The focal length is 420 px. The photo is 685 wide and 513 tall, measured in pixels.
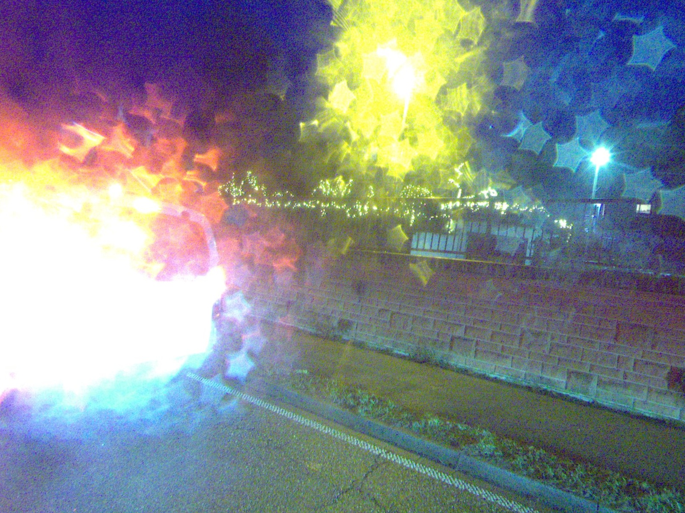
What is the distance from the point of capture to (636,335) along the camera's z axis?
5.31 metres

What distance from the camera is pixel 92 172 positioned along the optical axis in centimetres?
327

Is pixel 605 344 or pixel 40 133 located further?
pixel 605 344

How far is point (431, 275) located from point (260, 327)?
3857 millimetres

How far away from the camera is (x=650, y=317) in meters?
5.27

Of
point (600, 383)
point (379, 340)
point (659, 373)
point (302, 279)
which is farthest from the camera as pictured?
point (302, 279)

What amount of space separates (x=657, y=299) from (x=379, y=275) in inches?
162

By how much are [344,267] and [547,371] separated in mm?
3843

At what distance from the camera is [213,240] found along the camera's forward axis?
4.22m

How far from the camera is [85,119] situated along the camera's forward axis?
3.10 metres

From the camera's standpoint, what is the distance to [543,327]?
5968 millimetres

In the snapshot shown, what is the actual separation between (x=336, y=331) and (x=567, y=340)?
3.92 meters

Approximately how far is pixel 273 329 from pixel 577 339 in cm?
555

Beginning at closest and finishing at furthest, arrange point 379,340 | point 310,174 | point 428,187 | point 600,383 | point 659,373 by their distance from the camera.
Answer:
1. point 659,373
2. point 600,383
3. point 379,340
4. point 428,187
5. point 310,174

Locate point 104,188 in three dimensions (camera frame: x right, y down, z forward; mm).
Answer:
(-1832, -501, 3354)

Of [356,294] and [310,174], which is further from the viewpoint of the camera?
[310,174]

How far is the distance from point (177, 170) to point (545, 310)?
3517 cm

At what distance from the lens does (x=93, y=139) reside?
3160 millimetres

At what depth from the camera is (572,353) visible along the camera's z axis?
574 centimetres

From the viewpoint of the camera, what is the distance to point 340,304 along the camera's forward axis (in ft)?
26.2

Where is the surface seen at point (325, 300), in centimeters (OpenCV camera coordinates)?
(-32, 82, 818)

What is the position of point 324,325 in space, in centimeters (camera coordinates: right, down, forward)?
(-33, 128, 809)
